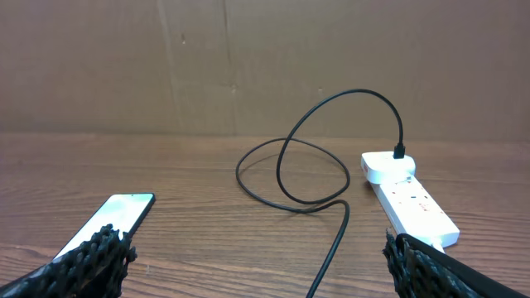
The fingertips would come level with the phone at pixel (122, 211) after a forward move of 9.6 in.
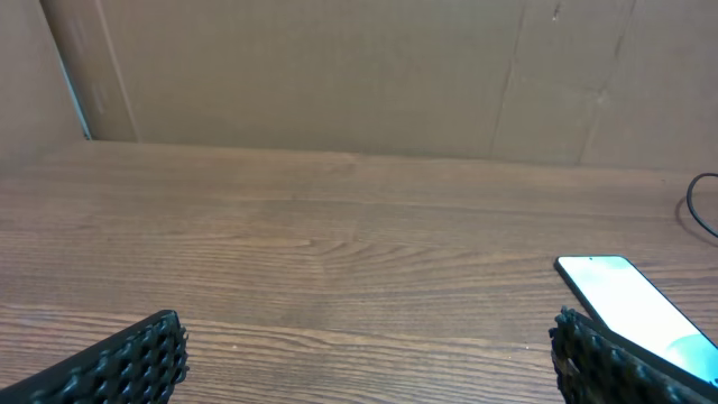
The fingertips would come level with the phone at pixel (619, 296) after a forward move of 7.4 in.
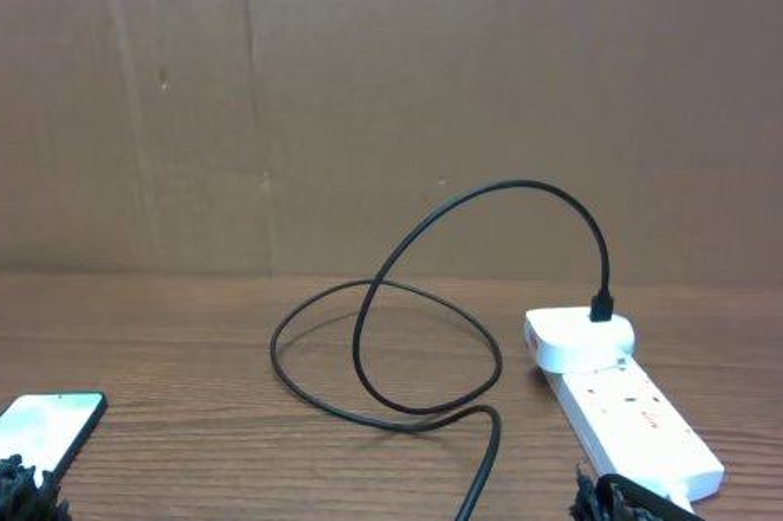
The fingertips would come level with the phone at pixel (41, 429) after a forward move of 9.6 in.
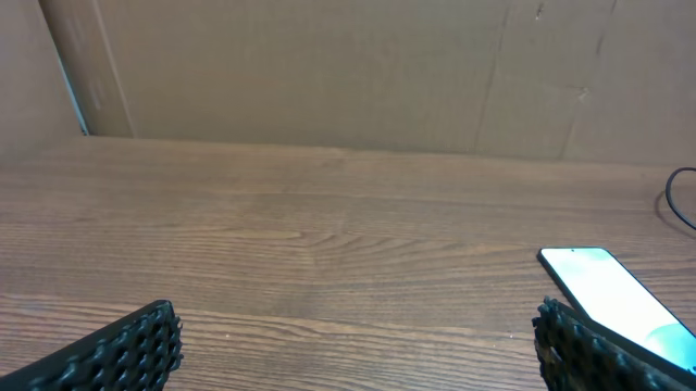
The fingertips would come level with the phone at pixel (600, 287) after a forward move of 7.4 in.
